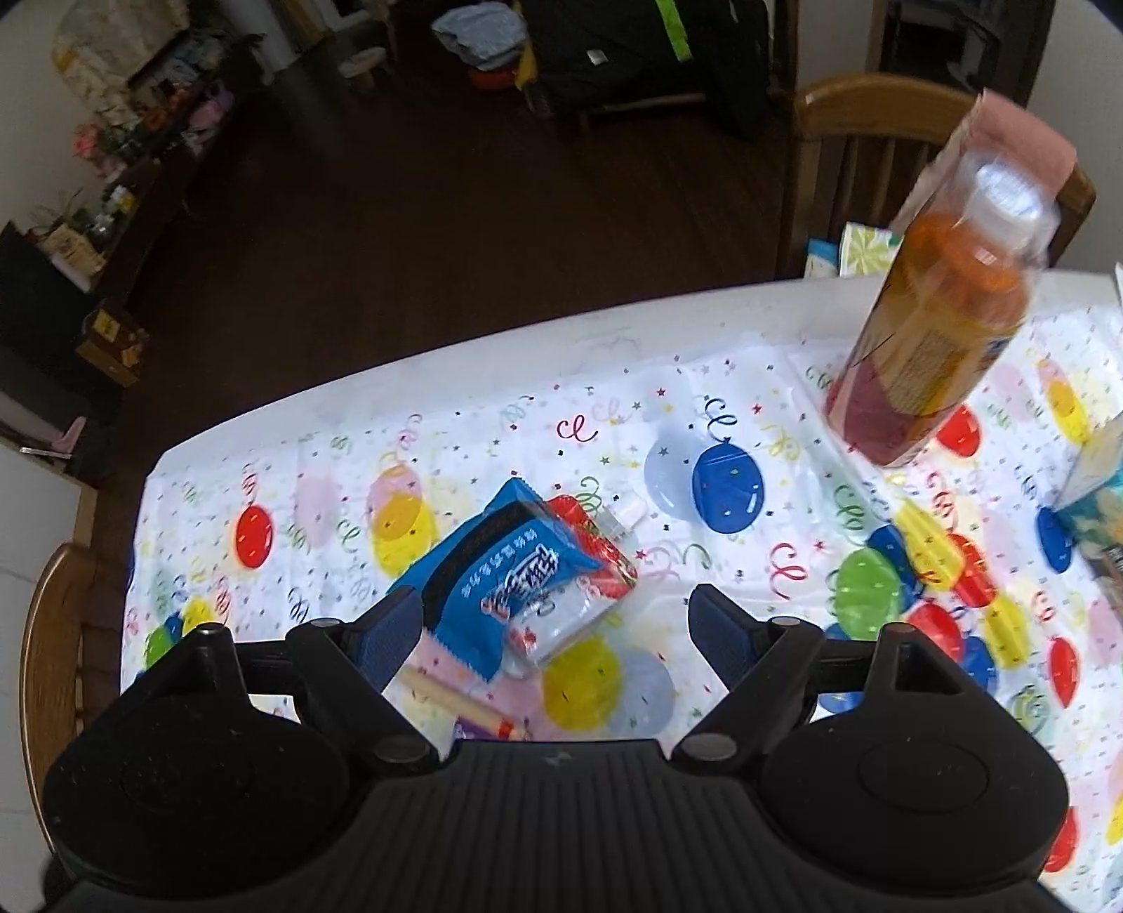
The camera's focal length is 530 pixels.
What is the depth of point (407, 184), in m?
1.60
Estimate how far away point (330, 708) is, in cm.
6.4
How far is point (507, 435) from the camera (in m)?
0.32
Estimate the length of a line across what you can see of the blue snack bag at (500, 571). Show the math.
True size ≈ 8.1 cm
Endpoints: (435, 637), (556, 516)
Size in the image = √((556 − 435)² + (637 − 516)²) = 171 px
